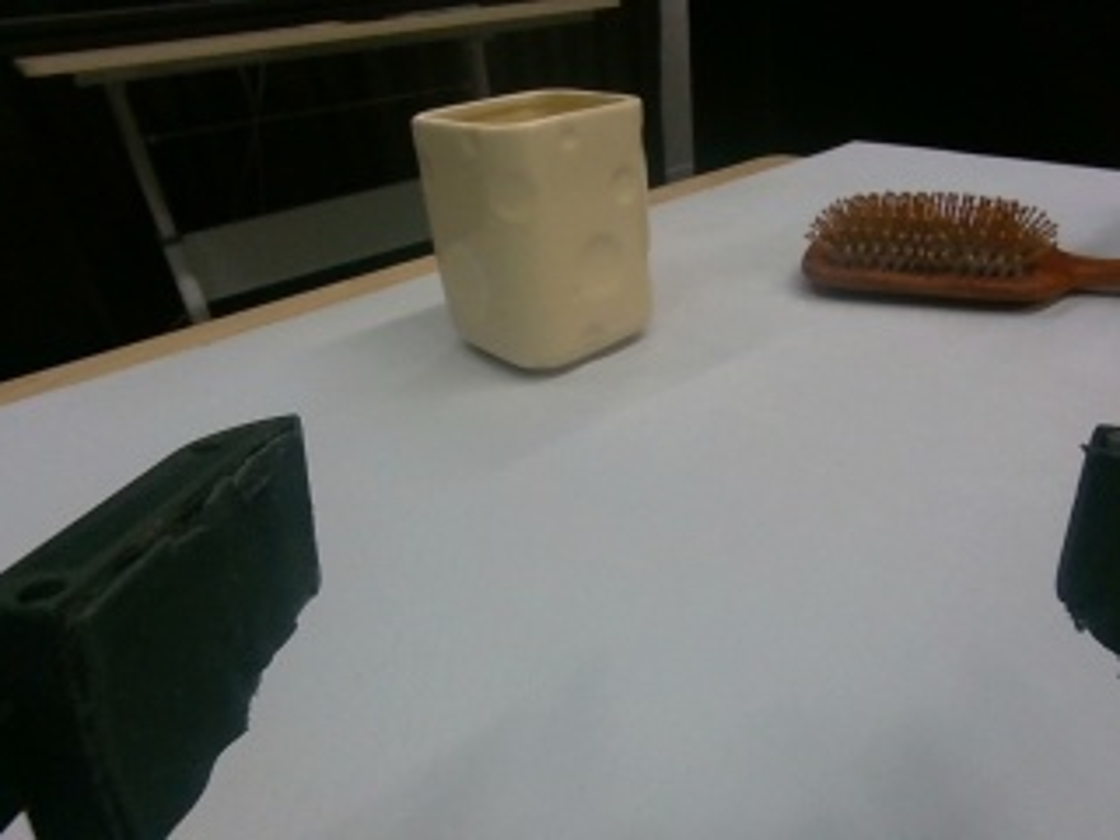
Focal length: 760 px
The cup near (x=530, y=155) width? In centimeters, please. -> 9.6 cm
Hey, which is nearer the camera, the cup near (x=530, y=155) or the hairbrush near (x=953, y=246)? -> the cup
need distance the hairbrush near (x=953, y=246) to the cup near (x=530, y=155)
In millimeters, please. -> 212 mm
